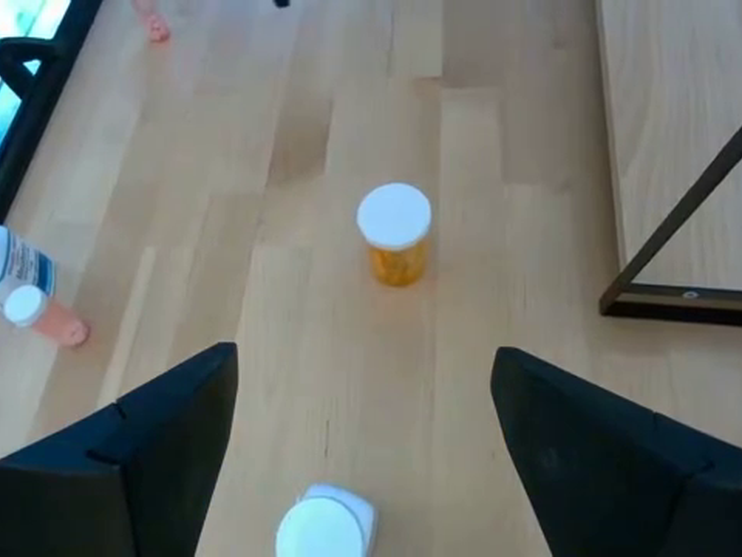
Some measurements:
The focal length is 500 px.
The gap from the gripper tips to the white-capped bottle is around 145 millimetres.
